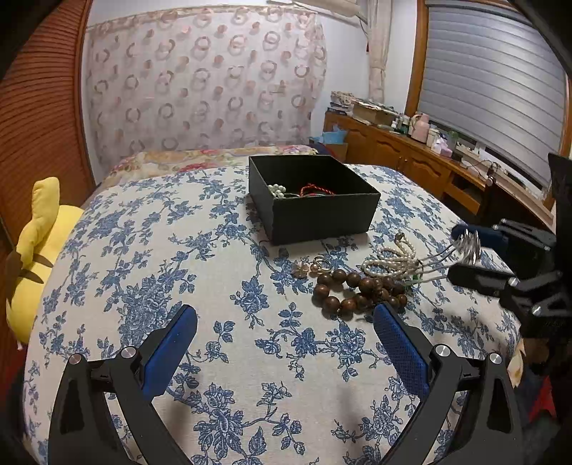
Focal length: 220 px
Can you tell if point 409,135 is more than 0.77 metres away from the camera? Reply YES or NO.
YES
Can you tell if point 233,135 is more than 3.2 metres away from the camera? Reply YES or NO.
NO
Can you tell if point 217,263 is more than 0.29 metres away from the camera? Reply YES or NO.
NO
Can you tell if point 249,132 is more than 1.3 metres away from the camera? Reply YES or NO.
YES
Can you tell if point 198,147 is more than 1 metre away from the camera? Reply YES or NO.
YES
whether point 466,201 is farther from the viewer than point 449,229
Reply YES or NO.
YES
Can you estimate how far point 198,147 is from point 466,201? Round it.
Best guess: 2.2 metres.
